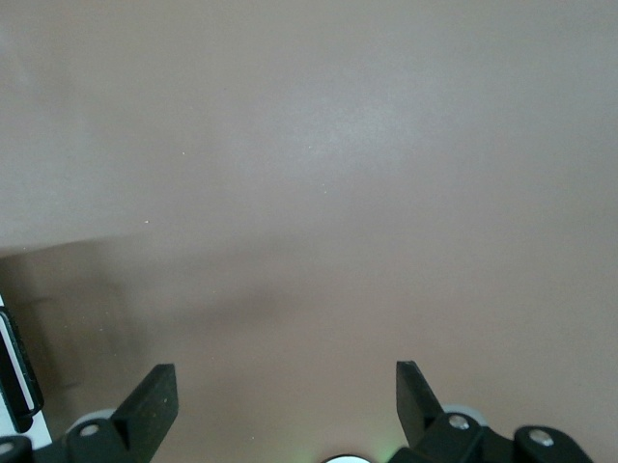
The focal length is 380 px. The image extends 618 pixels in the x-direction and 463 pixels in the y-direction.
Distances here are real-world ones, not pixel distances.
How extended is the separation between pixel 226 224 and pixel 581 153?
0.644m

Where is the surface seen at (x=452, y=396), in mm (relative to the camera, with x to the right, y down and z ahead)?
(273, 318, 718)

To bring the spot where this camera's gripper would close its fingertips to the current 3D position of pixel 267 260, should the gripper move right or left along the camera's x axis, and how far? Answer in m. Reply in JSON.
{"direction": "left", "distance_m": 0.067}

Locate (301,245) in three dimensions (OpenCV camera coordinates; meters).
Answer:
(-0.017, 0.022, 0.669)

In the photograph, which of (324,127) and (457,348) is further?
(457,348)

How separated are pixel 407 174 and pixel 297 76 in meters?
0.252

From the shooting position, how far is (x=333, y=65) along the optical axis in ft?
2.060

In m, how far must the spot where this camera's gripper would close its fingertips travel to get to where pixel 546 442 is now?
0.100

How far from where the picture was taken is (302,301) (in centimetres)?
68.4

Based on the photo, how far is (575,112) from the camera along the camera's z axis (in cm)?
64.9

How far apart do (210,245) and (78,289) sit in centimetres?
25.5

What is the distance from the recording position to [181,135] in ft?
2.092

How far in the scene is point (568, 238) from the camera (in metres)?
0.680

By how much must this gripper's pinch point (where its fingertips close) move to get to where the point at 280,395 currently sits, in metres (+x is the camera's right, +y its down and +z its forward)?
(-0.048, 0.251, 0.545)

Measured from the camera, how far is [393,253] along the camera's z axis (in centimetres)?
67.6

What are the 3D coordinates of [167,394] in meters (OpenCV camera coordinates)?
(-0.056, 0.063, 0.146)

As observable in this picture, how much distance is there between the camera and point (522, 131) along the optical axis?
2.136ft

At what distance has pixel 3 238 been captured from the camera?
0.654 meters

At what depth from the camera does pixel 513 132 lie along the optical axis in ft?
2.135

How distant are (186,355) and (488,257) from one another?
58.5cm

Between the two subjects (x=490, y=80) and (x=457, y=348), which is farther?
(x=457, y=348)

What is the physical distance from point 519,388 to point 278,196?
0.594 metres

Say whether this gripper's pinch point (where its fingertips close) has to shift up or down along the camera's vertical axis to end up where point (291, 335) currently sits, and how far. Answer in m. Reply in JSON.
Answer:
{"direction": "down", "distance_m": 0.130}

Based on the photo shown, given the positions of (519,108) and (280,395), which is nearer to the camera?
(519,108)

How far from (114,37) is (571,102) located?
78.7 centimetres
